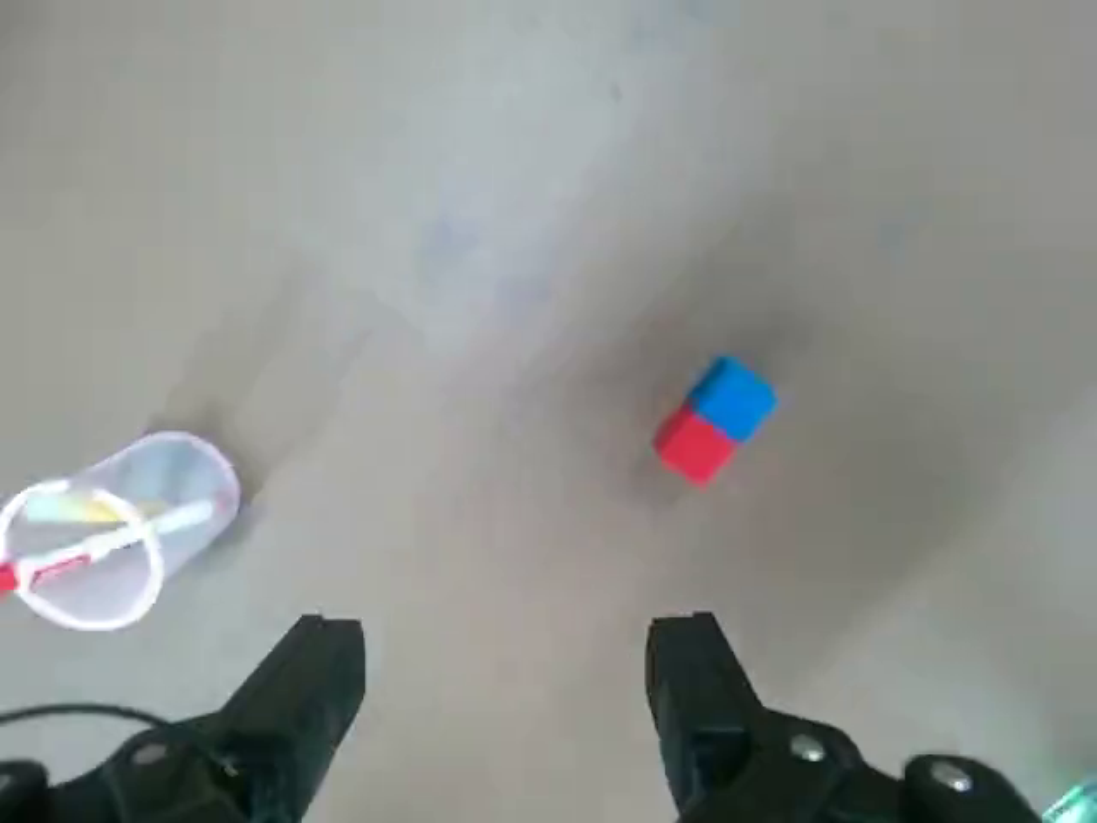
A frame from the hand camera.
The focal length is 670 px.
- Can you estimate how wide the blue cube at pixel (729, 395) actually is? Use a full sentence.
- Edge to edge, the blue cube at pixel (729, 395) spans 43 mm.
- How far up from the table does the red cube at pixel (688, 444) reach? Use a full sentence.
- In this pose, the height of the red cube at pixel (688, 444) is 35 mm.
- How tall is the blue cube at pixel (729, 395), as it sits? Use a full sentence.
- As it sits, the blue cube at pixel (729, 395) is 36 mm tall.
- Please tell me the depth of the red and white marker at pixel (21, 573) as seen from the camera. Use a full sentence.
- From the viewpoint of this photo, the red and white marker at pixel (21, 573) is 351 mm away.
